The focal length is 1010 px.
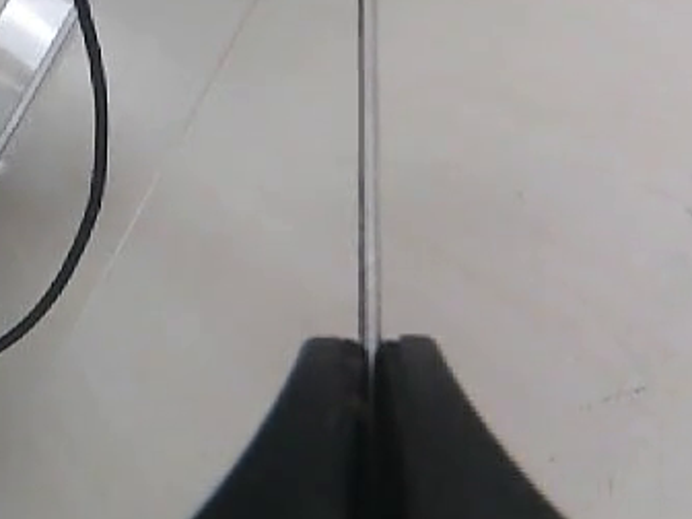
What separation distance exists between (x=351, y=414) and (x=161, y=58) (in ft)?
2.522

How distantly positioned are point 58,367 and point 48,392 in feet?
0.059

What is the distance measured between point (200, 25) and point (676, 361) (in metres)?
0.555

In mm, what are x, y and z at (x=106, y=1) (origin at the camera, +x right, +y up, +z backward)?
(-252, 270, -1046)

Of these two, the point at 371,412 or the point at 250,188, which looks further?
the point at 250,188

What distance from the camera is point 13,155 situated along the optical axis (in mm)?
1143

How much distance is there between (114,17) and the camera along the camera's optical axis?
99.2 cm

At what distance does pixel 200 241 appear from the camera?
63.4cm

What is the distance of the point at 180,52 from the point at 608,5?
1.520 feet

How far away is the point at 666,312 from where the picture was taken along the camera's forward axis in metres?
0.334

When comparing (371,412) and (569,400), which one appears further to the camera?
(569,400)

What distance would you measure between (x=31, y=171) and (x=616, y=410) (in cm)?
83.0

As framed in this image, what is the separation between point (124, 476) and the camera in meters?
0.591

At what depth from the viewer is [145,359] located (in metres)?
0.632

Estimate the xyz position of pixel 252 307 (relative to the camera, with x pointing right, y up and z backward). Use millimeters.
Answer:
(-50, -25, -550)

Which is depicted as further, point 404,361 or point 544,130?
point 544,130

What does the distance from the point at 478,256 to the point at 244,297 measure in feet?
0.600

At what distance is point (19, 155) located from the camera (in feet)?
3.659

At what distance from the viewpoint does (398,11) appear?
546mm

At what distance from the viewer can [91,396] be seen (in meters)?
0.672

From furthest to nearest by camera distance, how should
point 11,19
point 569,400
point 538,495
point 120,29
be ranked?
point 11,19
point 120,29
point 569,400
point 538,495

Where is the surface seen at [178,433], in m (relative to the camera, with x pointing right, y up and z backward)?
(-0.090, -0.092, -0.562)

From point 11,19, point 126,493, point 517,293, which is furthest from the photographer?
point 11,19
